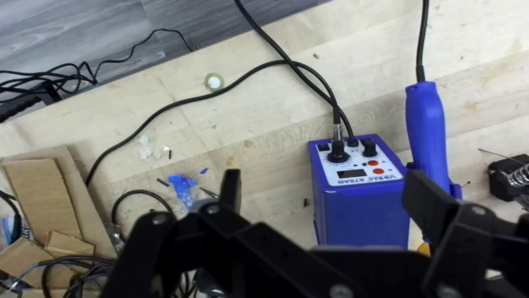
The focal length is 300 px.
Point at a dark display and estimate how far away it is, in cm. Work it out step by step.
Pixel: (353, 173)
Endpoints: (338, 174), (365, 172)
Apparent size = √((365 - 338)² + (174 - 172)²) = 27 px
Physical size ≈ 3.1 cm
Depth = focal length × physical size / apparent size = 300 × 3.1 / 27 = 34.4 cm
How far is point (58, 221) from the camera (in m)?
0.469
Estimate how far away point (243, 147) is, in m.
0.452
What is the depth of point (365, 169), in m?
0.353
